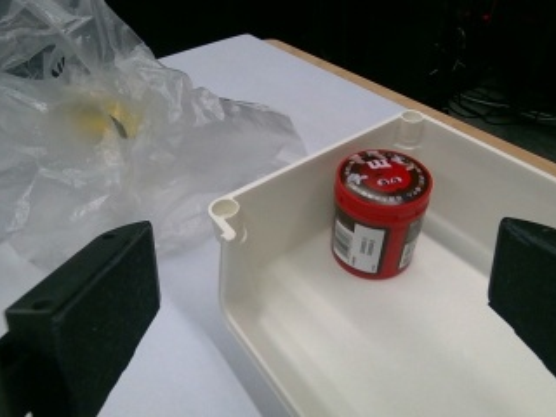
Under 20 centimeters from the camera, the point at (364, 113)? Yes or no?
no
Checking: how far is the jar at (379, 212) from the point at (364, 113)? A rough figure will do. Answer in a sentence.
Between the jar at (379, 212) and the point at (364, 113), the distance is 26 centimeters.
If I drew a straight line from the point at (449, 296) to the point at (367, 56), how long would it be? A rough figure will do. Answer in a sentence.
The direct distance between the point at (449, 296) and the point at (367, 56) works out to 152 centimeters.
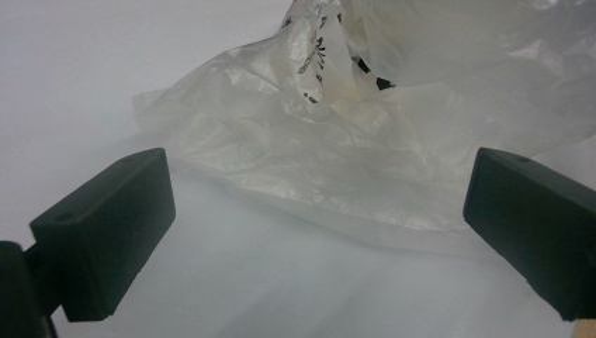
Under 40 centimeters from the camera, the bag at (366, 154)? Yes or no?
yes
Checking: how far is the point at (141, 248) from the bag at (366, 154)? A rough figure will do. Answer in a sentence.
Between the point at (141, 248) and the bag at (366, 154), the distance is 13 centimeters.
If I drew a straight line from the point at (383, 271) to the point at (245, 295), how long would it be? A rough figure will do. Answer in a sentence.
The direct distance between the point at (383, 271) and the point at (245, 295) works out to 7 centimeters.
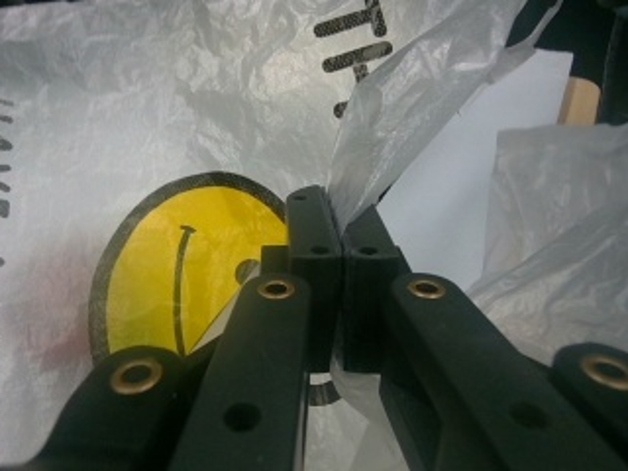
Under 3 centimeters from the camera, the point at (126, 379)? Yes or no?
no
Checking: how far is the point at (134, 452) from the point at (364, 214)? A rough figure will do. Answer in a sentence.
Between the point at (134, 452) and the point at (364, 214), the distance is 8 centimeters.
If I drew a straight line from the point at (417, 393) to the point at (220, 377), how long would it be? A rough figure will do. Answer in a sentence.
The direct distance between the point at (417, 393) and the point at (220, 377) works out to 4 centimeters.
